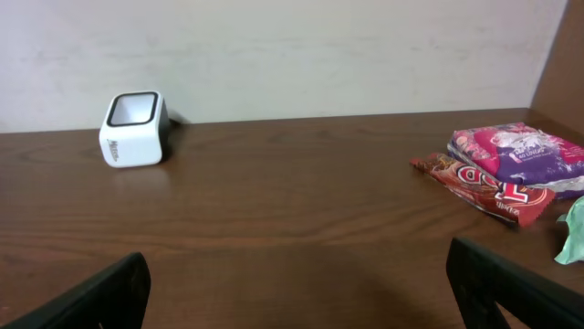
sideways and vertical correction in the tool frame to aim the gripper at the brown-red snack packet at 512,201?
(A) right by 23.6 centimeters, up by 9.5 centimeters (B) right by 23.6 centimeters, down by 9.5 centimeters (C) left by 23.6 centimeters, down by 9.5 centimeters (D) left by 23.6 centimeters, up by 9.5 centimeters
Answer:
(B) right by 23.6 centimeters, down by 9.5 centimeters
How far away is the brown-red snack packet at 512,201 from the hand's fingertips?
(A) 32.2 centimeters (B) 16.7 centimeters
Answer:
(A) 32.2 centimeters
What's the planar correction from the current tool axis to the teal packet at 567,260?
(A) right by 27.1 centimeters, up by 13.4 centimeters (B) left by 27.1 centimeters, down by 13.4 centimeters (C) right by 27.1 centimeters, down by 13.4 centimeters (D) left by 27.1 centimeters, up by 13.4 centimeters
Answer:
(C) right by 27.1 centimeters, down by 13.4 centimeters
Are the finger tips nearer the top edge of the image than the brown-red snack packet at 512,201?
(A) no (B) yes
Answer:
(A) no
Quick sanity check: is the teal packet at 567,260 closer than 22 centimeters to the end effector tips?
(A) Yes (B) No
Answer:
(B) No
